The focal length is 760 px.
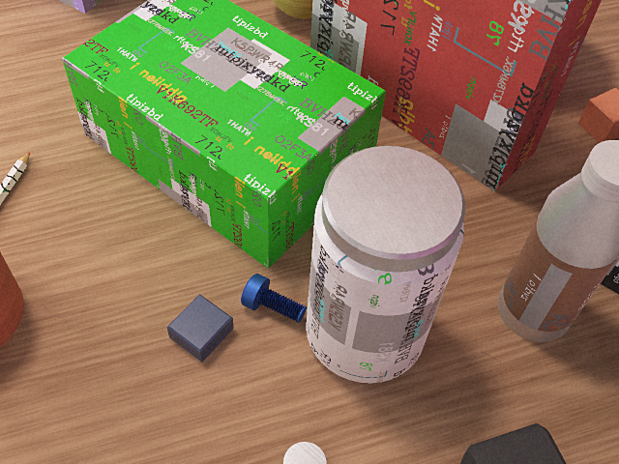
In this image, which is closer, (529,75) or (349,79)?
(529,75)

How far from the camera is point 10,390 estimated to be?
0.455 m

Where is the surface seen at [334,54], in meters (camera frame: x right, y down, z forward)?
(0.019, -0.138, 0.590)

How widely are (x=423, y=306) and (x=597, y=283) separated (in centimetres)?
11.3

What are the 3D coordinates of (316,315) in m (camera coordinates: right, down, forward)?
(0.004, 0.048, 0.434)

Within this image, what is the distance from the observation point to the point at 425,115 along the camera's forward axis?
559mm

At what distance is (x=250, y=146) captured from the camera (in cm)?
47.0

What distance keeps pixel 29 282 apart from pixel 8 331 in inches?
1.59

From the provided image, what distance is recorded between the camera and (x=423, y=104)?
1.815ft

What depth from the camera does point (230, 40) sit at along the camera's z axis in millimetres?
524

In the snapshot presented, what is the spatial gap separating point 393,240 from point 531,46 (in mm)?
176

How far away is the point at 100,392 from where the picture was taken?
1.497 ft

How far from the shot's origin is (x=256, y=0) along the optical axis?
2.199 feet

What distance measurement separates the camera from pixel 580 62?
640 mm

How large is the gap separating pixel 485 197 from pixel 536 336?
4.57 inches

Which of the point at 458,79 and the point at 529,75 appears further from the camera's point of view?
the point at 458,79
